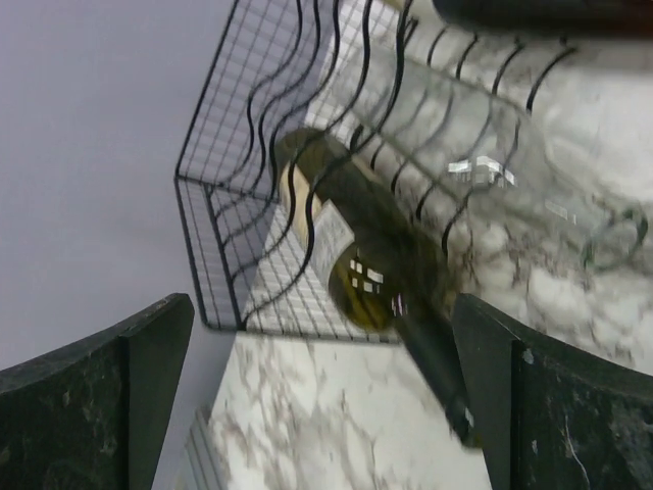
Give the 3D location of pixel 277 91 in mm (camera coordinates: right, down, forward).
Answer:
(-61, -191, 553)

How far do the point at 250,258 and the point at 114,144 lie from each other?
0.697 ft

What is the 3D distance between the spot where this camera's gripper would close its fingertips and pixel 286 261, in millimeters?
361

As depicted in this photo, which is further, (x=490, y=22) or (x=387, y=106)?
(x=387, y=106)

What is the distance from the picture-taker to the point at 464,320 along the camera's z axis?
13.6 centimetres

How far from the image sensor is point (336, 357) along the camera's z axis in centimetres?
38.7

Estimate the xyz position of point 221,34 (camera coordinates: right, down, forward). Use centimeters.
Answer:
(-11.6, -23.3, 49.2)

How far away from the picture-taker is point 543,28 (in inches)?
8.57

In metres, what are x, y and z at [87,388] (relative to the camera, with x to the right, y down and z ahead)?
(-0.047, 0.028, 0.088)

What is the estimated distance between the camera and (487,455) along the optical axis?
11.6 centimetres

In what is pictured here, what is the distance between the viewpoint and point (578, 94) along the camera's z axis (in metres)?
0.242

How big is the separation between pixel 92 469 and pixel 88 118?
48.6cm

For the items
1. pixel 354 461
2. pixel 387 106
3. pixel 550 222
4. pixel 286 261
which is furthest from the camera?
pixel 286 261

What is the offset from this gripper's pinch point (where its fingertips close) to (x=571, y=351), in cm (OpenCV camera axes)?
(5.4, 0.3, -5.6)

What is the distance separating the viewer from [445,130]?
1.071 feet

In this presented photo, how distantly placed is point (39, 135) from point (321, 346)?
371 millimetres

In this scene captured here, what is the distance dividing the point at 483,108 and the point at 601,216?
0.389 ft

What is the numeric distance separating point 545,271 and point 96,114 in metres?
0.474

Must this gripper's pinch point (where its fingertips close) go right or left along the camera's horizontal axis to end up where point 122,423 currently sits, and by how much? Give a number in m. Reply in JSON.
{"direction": "left", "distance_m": 0.046}

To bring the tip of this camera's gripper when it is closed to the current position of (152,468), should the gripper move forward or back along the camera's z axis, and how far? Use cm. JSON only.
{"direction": "back", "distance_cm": 3.0}

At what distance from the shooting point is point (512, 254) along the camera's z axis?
0.258 metres

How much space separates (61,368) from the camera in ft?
0.281

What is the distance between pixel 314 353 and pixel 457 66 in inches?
10.80

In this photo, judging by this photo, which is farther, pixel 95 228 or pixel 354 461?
pixel 95 228

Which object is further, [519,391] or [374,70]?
[374,70]

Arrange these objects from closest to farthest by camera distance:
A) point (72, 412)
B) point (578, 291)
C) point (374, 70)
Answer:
point (72, 412) → point (578, 291) → point (374, 70)

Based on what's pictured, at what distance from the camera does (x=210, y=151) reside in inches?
21.64
